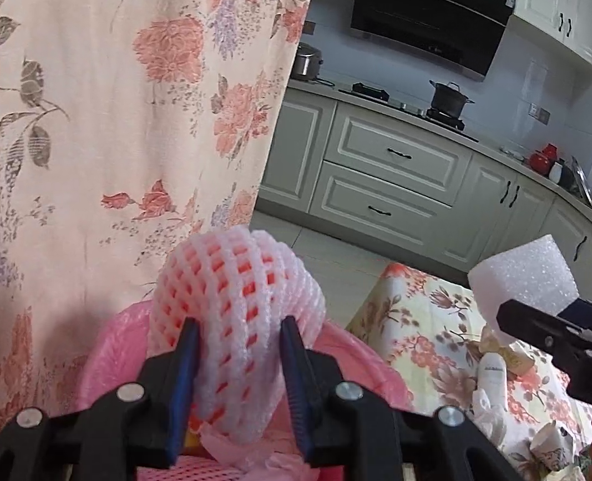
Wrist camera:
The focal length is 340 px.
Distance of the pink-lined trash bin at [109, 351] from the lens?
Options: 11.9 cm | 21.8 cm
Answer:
21.8 cm
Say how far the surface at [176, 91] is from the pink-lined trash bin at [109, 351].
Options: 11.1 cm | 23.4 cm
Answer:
23.4 cm
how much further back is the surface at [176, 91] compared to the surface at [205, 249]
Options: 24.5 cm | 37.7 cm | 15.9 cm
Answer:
15.9 cm
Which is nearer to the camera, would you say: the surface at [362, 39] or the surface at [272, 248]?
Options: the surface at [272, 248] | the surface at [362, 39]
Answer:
the surface at [272, 248]
